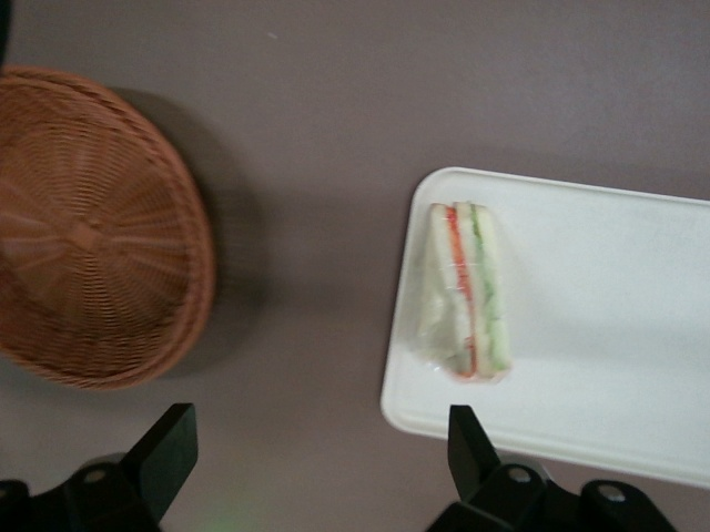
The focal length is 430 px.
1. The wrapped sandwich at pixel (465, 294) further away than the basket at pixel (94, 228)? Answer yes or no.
no
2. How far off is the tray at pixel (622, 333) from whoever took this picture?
38.7 cm
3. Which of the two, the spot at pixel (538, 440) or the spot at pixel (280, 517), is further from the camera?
the spot at pixel (280, 517)
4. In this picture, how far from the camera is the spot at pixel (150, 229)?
40.3 cm
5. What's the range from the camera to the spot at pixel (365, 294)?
41.2 cm
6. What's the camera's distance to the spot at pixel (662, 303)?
37.4 cm
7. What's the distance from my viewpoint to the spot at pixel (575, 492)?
42.7 cm
